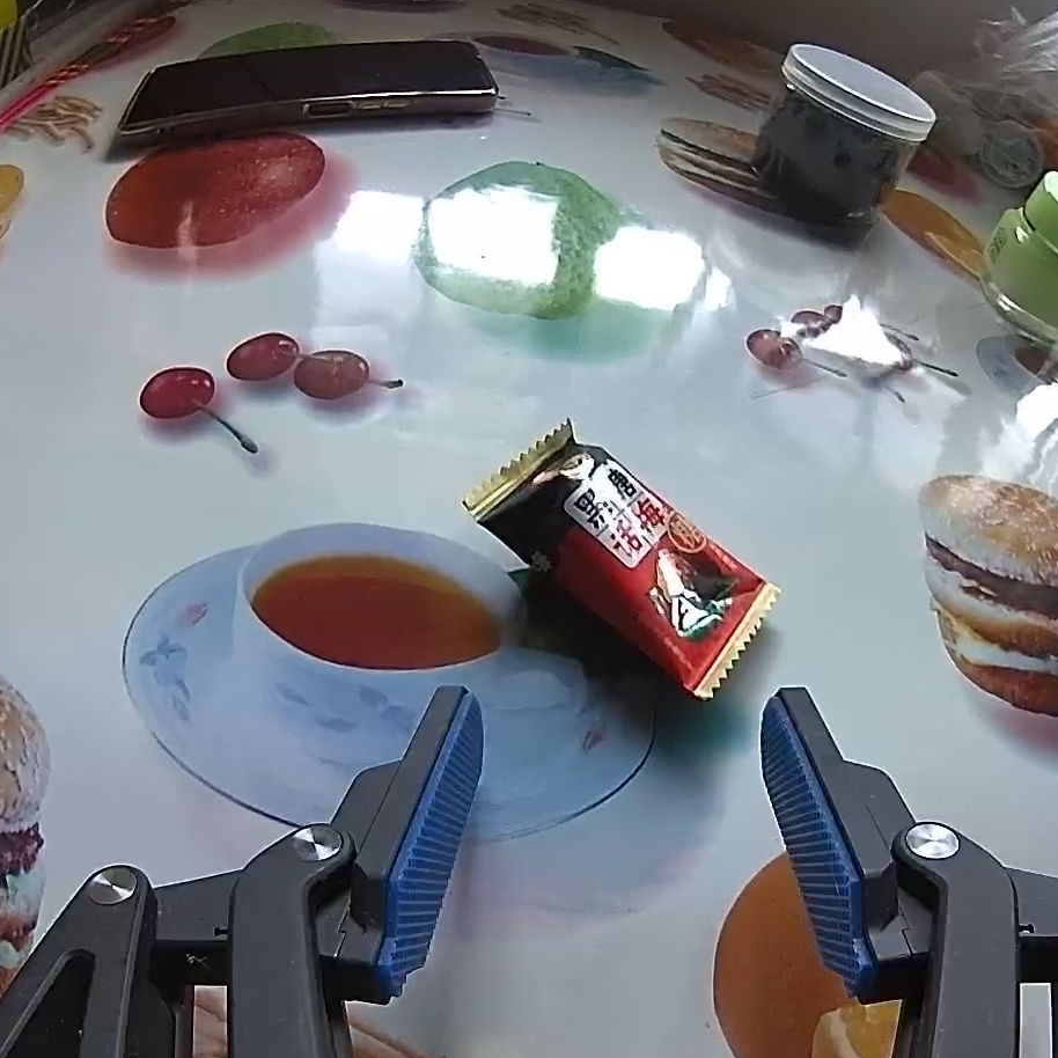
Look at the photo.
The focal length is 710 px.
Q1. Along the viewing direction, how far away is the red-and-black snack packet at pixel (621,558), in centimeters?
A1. 14.0 cm, roughly.

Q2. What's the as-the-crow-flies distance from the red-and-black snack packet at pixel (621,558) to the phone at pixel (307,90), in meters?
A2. The distance is about 0.238 m.

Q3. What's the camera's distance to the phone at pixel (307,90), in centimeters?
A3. Somewhere near 22.9 cm.

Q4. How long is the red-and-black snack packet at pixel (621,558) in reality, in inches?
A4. I'd put the red-and-black snack packet at pixel (621,558) at 2.4 in.

